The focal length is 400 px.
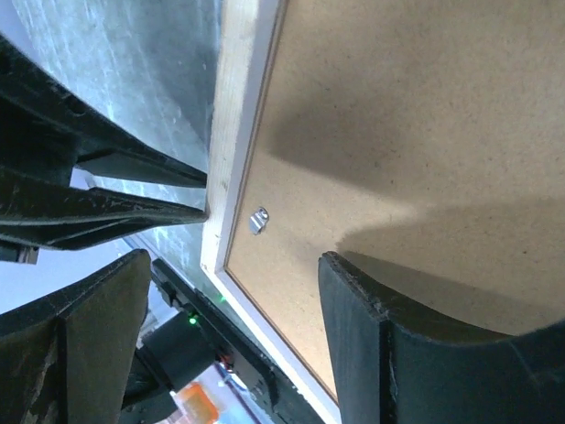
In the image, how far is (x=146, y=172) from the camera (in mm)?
199

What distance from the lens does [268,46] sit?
0.404 ft

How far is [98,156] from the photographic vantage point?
0.609 ft

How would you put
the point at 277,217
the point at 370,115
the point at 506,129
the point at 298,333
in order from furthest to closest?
the point at 298,333, the point at 277,217, the point at 370,115, the point at 506,129

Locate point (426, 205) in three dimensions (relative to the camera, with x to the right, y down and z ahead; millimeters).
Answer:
(40, -2, 115)

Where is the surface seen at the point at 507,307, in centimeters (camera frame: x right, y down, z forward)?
(5.9, 2.5, 11.0)

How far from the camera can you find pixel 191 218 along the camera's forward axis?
0.203 m

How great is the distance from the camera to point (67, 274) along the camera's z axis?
23.27 inches

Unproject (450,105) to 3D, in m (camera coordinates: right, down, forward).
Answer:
(0.039, -0.025, 0.095)

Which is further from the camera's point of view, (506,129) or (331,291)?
(331,291)

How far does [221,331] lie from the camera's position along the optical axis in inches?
14.59

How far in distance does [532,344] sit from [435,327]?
35 millimetres

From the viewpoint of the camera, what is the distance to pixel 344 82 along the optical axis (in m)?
0.114

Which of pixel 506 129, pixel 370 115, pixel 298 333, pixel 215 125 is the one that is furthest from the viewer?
pixel 298 333

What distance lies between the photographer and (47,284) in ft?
1.874

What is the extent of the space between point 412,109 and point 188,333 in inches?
13.24

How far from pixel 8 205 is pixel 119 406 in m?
0.082

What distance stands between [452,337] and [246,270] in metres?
0.179

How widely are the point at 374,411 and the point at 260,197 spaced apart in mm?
112

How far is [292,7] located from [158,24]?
0.106 meters

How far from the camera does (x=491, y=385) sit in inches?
2.01

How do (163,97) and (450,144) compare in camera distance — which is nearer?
(450,144)

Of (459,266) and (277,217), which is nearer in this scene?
(459,266)
